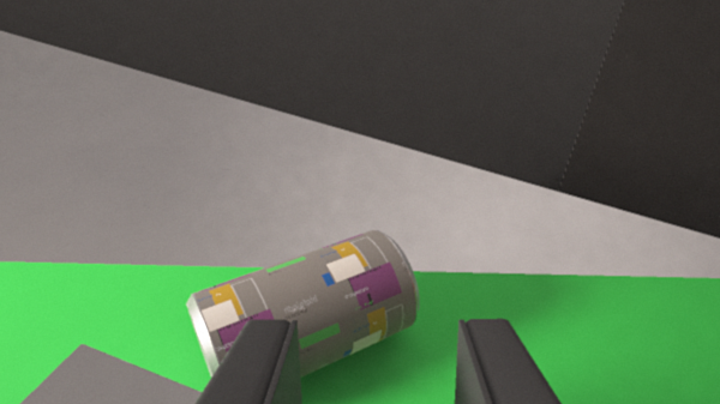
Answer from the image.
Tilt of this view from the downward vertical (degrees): 51
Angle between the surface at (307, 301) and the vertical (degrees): 61
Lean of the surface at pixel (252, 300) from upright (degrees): 82
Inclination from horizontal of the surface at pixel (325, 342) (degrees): 73
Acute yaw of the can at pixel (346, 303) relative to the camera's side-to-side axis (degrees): 28
